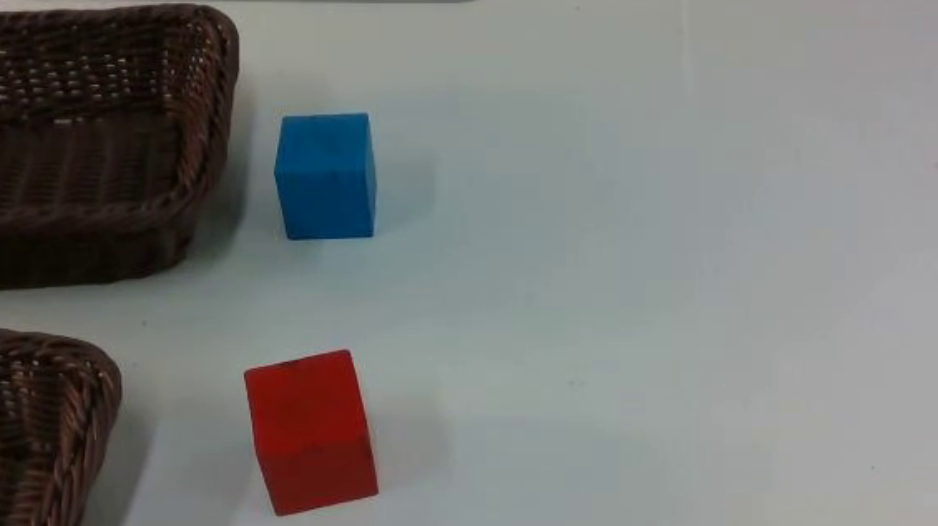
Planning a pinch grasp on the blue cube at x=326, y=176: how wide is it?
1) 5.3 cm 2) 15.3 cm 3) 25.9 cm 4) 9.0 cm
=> 1
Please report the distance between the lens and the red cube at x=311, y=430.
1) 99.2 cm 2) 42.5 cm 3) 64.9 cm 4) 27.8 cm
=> 2
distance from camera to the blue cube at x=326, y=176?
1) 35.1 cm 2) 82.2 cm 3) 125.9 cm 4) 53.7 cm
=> 4
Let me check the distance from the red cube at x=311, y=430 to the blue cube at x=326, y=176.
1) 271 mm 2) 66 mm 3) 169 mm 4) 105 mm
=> 3
